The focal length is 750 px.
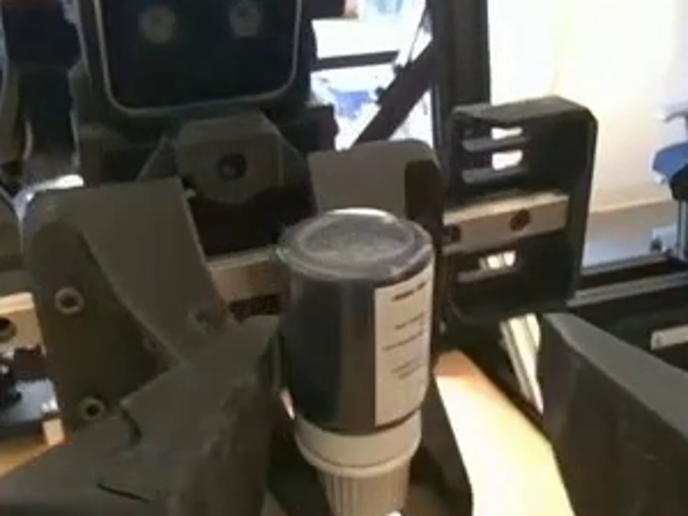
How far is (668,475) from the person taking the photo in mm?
74

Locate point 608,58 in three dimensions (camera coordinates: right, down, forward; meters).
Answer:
(1.165, -0.878, 3.236)

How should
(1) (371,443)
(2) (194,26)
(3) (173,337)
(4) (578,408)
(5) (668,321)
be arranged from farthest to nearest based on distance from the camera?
(5) (668,321)
(2) (194,26)
(3) (173,337)
(1) (371,443)
(4) (578,408)

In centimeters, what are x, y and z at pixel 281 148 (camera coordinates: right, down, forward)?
(-1.6, -2.7, 18.6)

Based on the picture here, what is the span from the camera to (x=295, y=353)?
0.305ft

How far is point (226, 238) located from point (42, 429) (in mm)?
388

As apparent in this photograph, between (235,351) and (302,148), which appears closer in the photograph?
(235,351)

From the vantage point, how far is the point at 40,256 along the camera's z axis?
155 mm

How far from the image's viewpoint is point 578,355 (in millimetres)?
96

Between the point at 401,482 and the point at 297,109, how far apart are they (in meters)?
0.103

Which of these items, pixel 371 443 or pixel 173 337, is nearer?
pixel 371 443

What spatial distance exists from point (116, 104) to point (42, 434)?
39.4 centimetres

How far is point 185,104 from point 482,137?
3.01 inches

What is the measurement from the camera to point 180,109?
0.599 feet

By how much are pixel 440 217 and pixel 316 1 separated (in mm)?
61

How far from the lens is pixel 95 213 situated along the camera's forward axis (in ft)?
0.512

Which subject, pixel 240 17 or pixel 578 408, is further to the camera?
pixel 240 17

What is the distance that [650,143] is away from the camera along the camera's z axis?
3418mm

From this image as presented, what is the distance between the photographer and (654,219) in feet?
11.232

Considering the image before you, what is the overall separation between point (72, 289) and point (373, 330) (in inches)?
3.11

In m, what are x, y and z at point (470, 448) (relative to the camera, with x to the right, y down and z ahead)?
(0.078, 0.117, 0.466)

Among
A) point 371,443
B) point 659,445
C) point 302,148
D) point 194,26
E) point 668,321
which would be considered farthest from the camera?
point 668,321

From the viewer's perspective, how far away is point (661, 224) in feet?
11.042
